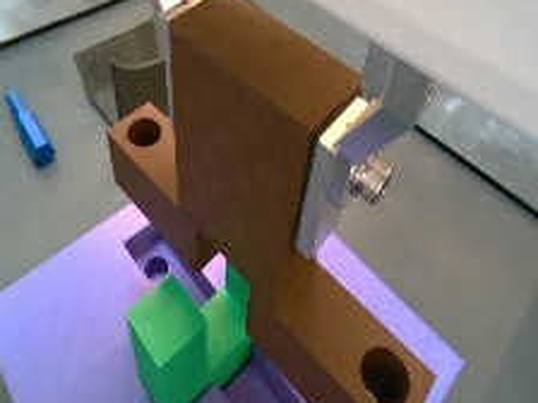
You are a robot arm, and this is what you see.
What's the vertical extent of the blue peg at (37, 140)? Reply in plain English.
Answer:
It stands 2.1cm high.
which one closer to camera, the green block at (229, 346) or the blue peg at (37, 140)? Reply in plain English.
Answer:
The closer one is the green block.
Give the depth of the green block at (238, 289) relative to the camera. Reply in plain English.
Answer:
Roughly 23.8cm.
